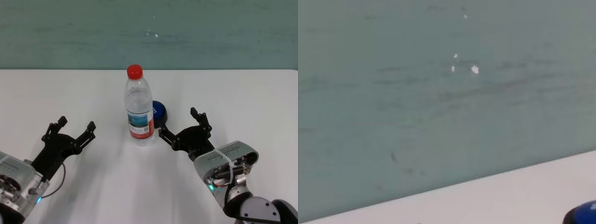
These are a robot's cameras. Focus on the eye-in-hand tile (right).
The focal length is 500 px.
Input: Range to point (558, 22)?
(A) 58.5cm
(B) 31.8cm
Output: (A) 58.5cm
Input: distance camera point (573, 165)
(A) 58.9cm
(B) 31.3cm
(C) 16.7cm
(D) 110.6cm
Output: (A) 58.9cm
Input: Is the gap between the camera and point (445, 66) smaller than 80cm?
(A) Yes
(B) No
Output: (A) Yes
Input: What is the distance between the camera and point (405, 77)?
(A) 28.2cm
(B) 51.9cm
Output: (B) 51.9cm
